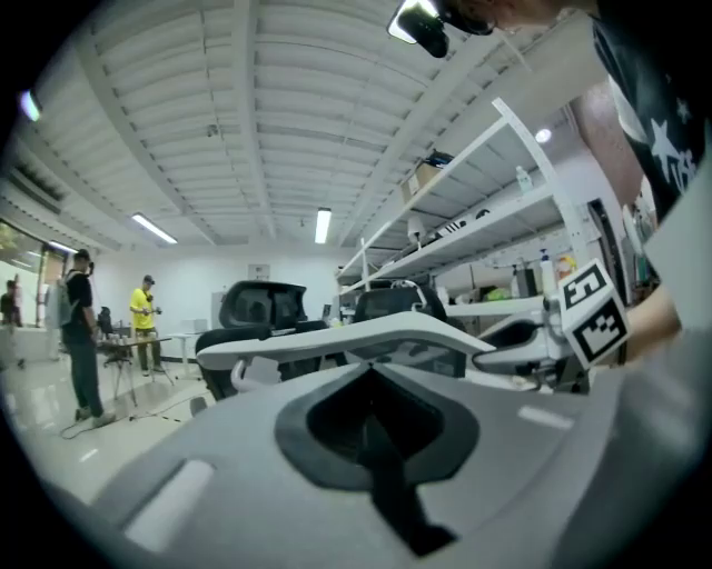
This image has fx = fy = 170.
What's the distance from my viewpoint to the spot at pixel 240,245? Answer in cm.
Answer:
304.8 cm
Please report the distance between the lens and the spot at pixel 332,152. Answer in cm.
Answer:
159.5 cm
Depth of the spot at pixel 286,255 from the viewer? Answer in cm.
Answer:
333.0 cm
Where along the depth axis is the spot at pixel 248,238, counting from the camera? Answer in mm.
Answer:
3129 mm
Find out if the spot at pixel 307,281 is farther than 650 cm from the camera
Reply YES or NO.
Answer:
NO
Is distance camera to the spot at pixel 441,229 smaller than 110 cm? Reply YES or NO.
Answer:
NO
